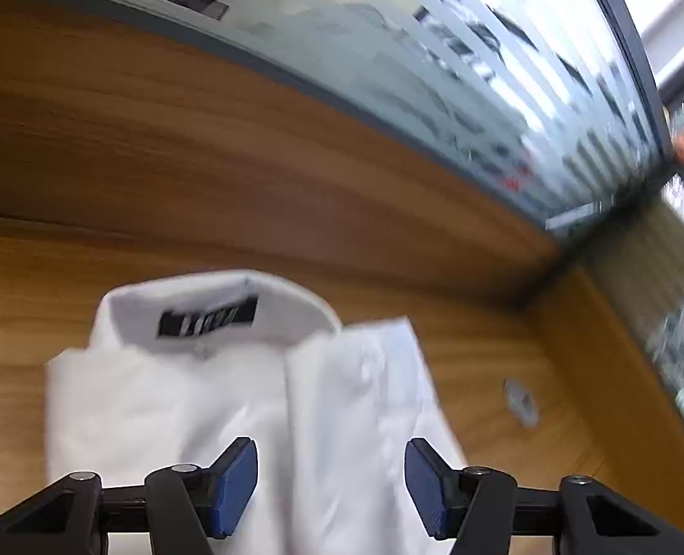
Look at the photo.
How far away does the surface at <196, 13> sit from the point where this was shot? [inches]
8.5 inches.
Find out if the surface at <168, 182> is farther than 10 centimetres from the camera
Yep.
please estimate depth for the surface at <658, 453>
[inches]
19.7 inches.
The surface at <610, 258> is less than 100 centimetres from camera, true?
Yep.
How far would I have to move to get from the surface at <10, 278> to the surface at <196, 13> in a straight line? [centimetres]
17.3 centimetres.
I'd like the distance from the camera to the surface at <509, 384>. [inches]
20.0 inches.
